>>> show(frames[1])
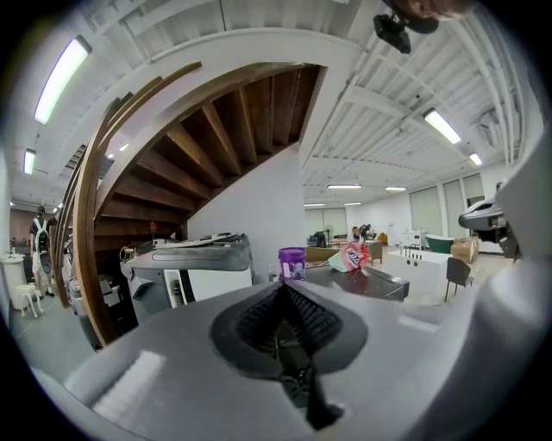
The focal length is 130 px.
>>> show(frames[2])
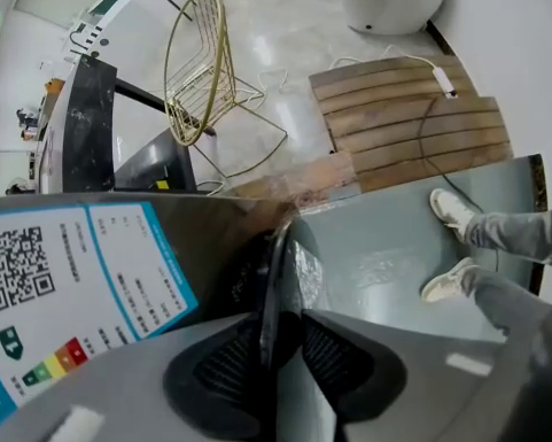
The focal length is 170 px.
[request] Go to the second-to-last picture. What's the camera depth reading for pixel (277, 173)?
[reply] 1.84 m
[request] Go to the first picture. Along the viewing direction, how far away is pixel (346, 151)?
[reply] 2.25 m
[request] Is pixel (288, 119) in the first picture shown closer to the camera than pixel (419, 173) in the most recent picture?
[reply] No
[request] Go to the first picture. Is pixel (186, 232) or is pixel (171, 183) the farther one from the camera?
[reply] Pixel (186, 232)
